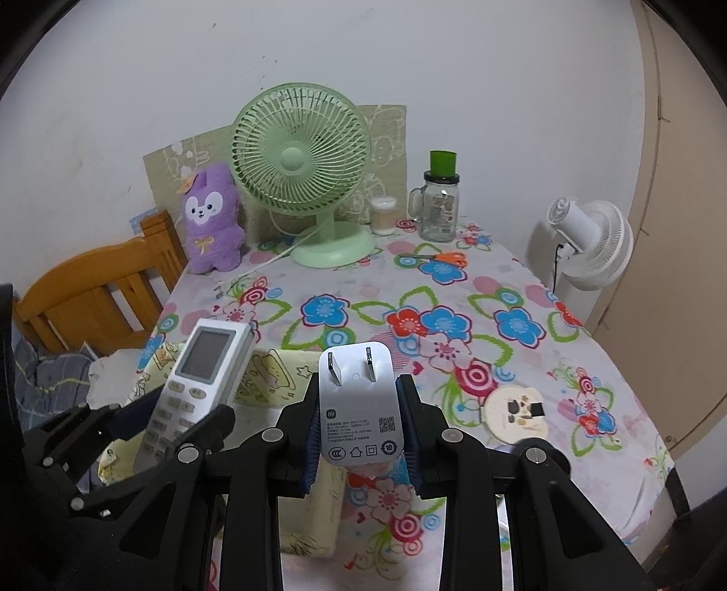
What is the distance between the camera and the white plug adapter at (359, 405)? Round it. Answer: Somewhere near 9 cm.
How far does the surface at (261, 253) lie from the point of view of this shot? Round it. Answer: That's 57 cm.
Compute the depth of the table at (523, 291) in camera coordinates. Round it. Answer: Somewhere near 42 cm.
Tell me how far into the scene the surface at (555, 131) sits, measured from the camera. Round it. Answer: 53 cm from the camera.
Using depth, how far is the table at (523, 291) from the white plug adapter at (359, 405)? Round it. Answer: Around 43 cm, point to point.
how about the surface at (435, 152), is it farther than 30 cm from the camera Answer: Yep
